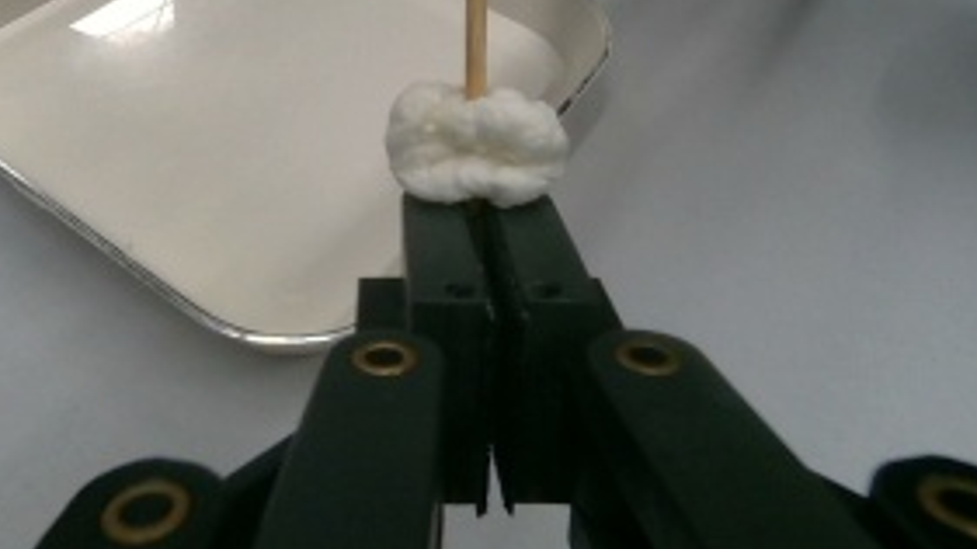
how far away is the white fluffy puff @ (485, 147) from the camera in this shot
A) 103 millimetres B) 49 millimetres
A
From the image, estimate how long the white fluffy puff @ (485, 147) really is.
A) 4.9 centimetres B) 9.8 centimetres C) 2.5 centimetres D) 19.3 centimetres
C
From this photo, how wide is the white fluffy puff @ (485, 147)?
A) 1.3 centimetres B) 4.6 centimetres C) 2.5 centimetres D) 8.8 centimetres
A
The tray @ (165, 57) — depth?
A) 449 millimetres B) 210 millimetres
B
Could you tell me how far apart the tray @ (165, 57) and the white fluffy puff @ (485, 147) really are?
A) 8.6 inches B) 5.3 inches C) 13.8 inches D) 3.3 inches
B
